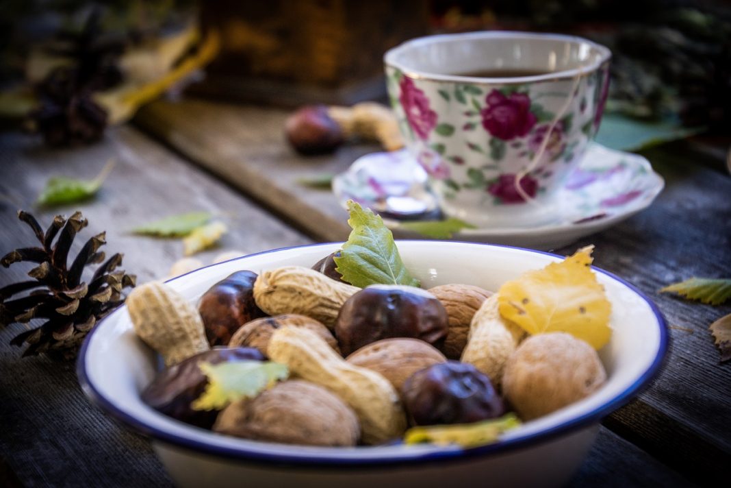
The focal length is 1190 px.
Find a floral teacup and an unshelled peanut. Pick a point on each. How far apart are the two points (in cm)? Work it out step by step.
Floral teacup: pixel (498, 117), depth ≈ 49.6 cm
Unshelled peanut: pixel (341, 381), depth ≈ 33.6 cm
Offset across the image ≈ 11.0 cm
Depth offset = 49.6 - 33.6 = 16.0 cm
Total distance = √(offset across the image² + depth offset²) = √(11.0² + 16.0²) = 19.4 cm
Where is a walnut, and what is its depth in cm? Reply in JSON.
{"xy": [292, 416], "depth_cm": 31.9}
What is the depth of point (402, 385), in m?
0.340
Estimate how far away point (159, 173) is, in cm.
63.1
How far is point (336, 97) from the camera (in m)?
0.697
